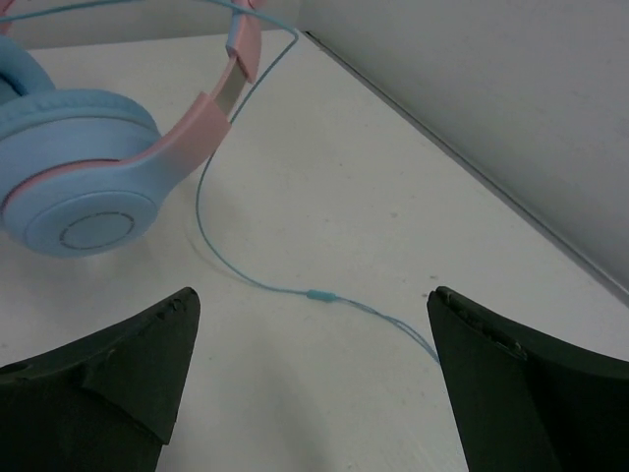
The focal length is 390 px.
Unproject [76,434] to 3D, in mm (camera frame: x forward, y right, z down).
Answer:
(74, -46, 37)

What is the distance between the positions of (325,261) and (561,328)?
24.8 centimetres

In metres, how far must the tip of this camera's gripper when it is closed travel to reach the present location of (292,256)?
0.235

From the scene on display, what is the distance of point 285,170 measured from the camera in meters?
0.463

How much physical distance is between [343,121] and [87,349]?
516 millimetres

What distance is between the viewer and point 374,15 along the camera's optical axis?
0.675m

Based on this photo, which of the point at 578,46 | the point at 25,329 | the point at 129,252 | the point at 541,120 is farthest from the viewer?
the point at 541,120

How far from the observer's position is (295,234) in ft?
1.314

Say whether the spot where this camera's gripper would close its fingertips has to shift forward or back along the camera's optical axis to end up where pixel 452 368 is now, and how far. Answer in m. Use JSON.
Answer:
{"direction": "back", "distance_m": 0.022}

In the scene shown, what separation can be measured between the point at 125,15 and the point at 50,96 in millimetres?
614

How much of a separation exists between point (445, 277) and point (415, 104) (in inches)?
14.92

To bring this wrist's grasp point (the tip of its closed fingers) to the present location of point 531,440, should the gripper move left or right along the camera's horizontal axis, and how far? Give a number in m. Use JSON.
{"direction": "right", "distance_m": 0.048}

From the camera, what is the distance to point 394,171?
0.502 meters

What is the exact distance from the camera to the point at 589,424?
0.063 meters

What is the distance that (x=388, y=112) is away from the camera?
0.598 m

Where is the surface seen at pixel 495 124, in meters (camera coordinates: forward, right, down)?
(0.559, 0.263, -0.169)

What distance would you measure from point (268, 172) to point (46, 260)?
236 mm

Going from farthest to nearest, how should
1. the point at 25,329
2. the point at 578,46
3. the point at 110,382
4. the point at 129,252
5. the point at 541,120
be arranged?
1. the point at 541,120
2. the point at 578,46
3. the point at 129,252
4. the point at 25,329
5. the point at 110,382

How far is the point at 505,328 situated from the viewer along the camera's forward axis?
3.90 inches

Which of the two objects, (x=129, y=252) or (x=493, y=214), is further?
(x=493, y=214)

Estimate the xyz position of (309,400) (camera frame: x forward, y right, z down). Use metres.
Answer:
(0.294, -0.005, 0.123)

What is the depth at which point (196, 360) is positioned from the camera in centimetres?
29.9

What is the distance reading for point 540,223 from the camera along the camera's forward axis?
525 mm

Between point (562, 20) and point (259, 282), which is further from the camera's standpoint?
point (562, 20)

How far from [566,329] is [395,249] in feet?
0.619

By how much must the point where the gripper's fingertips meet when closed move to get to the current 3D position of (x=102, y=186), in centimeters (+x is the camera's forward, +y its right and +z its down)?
(2.8, -9.6, -4.8)
